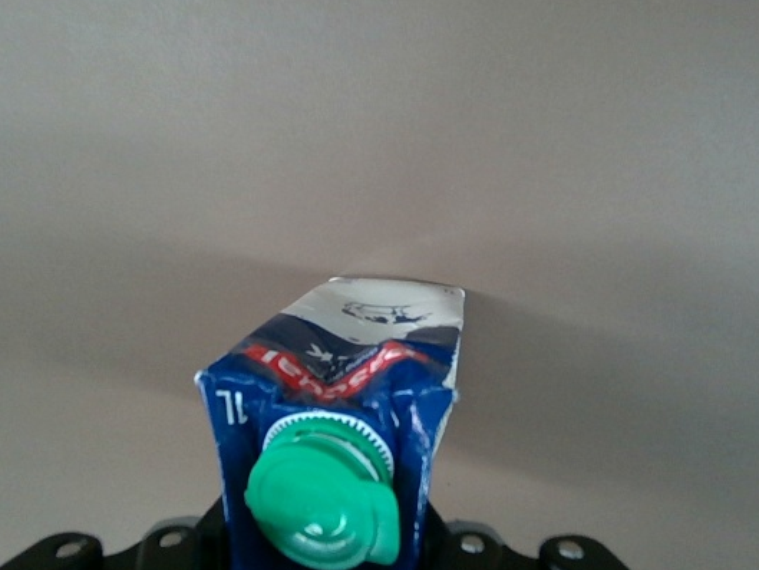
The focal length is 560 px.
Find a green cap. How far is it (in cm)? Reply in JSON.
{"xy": [322, 500], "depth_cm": 10.3}
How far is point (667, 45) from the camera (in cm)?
26.1
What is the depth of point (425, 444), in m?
0.111
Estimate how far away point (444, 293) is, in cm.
29.1
